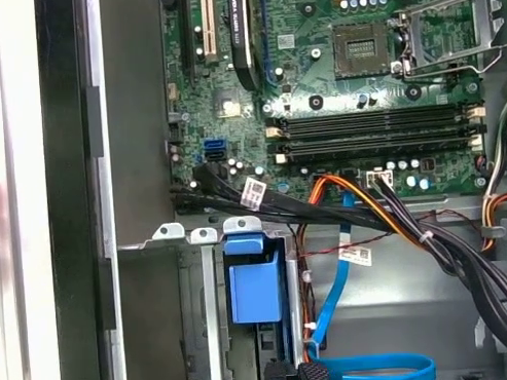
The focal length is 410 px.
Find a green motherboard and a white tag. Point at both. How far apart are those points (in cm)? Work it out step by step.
Green motherboard: pixel (321, 85), depth ≈ 32.2 cm
White tag: pixel (254, 188), depth ≈ 25.3 cm
Difference in the image plane ≈ 10.1 cm
Depth difference = 32.2 - 25.3 = 6.9 cm
Straight-line distance = √(difference in the image plane² + depth difference²) = √(10.1² + 6.9²) = 12.2 cm
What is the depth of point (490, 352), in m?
0.320
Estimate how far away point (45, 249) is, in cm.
36.3
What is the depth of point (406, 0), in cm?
31.5
